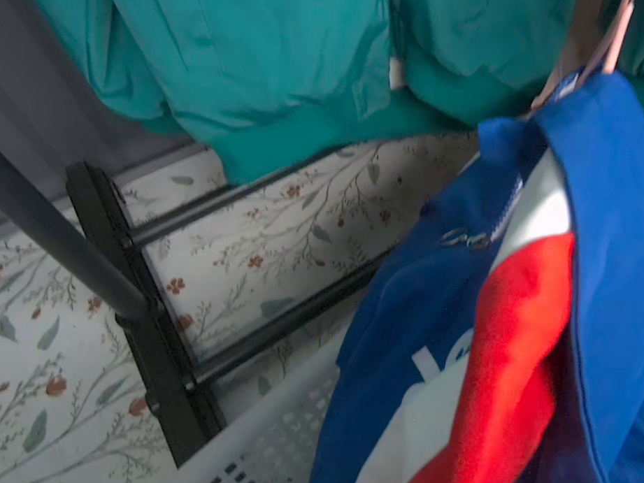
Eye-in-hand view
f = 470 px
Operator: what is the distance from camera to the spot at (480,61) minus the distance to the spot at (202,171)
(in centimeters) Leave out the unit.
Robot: -25.6
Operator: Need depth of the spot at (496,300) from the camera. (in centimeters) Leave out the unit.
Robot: 12.2
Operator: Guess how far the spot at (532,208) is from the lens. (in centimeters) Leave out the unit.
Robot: 13.3
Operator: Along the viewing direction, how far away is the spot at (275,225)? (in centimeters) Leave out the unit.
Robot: 52.5
